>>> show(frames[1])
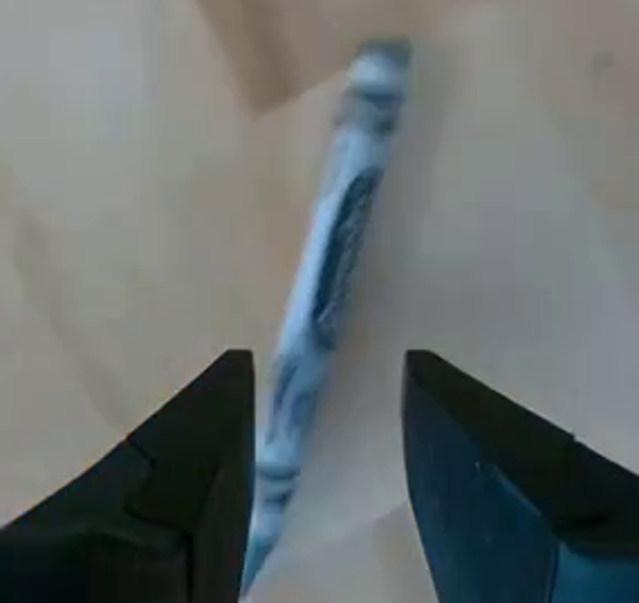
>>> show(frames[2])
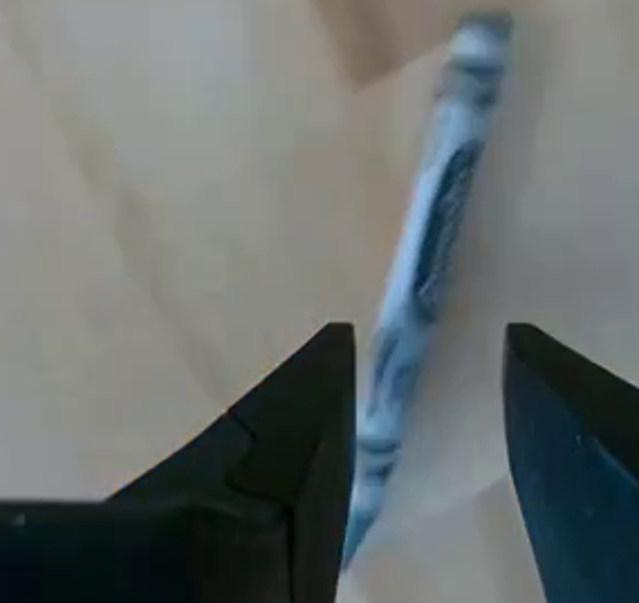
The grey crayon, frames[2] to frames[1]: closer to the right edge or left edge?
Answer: Left edge.
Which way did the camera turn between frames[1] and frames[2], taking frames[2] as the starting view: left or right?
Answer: Right.
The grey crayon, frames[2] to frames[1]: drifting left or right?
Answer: Left.
